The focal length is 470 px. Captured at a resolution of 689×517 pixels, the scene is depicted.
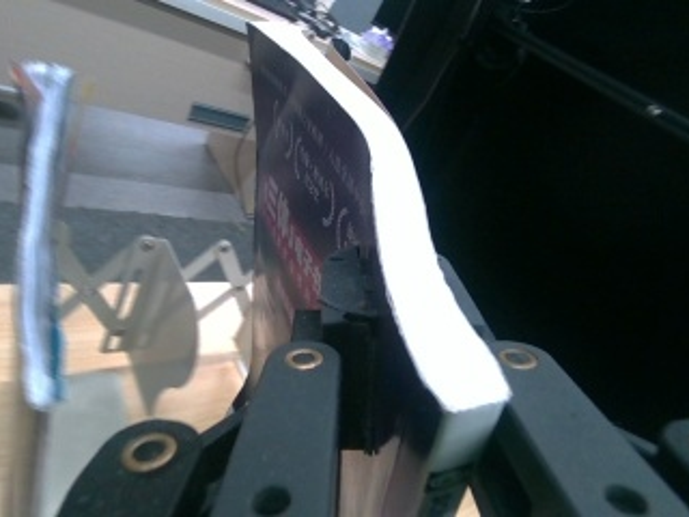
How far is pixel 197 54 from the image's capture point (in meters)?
1.409

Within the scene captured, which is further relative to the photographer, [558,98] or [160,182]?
[160,182]

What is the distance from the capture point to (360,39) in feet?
6.236

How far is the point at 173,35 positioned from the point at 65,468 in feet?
4.298

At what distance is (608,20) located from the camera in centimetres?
122.6

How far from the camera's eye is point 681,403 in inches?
42.94

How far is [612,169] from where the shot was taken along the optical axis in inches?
47.99

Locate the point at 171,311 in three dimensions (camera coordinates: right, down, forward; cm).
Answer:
(-13.6, 4.1, 36.1)

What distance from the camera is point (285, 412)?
0.061 metres

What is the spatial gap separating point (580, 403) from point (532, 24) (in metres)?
1.627

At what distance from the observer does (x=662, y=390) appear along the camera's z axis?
112.1 cm

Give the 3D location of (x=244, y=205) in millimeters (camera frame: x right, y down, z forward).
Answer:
(-423, -222, 1957)

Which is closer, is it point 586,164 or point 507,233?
point 586,164

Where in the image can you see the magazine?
(414, 313)

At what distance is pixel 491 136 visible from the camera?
1.529 m

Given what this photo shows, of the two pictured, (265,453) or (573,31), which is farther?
(573,31)

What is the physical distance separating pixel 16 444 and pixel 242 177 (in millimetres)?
1663

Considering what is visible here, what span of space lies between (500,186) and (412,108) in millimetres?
386
